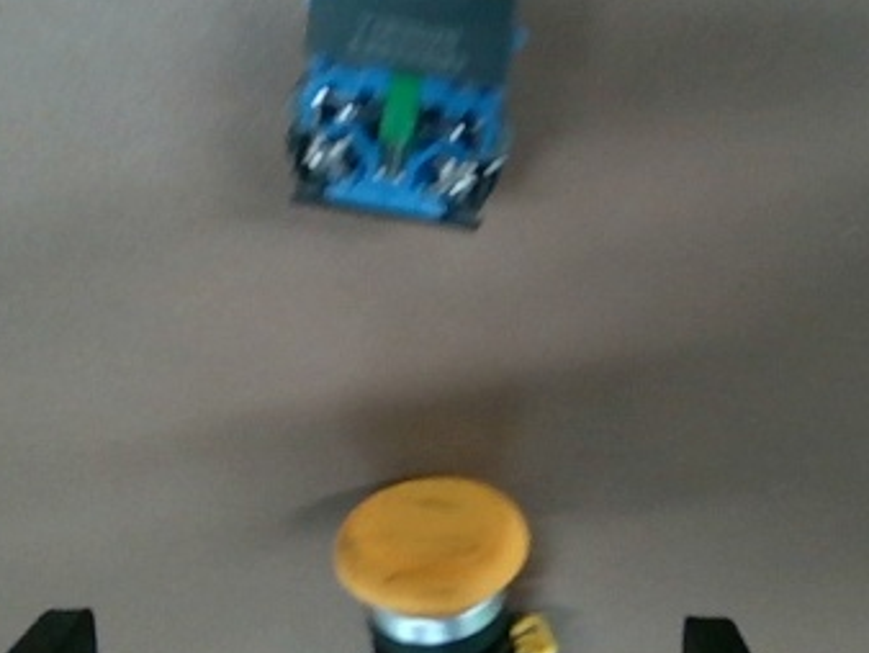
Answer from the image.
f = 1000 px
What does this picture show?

It shows a slightly blurry view from a gripper of an orange-yellow push button and a blue and dark grey component on a plain brownish-grey surface.

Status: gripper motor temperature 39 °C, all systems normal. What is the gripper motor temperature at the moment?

It's 39 °C.

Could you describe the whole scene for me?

A round orange-yellow cap on a silver collar and a dark base sits near the bottom of the view, with a small yellow piece beside it. At the top is a blue device with a dark grey cover, a green strip and shiny metal parts. Both are on a plain brownish-grey surface, and two dark gripper tips show at the bottom corners.

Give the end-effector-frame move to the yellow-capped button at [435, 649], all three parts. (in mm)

5 mm to the right; 17 mm down; 30 mm forward

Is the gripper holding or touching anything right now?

No, the gripper doesn't appear to be holding anything.

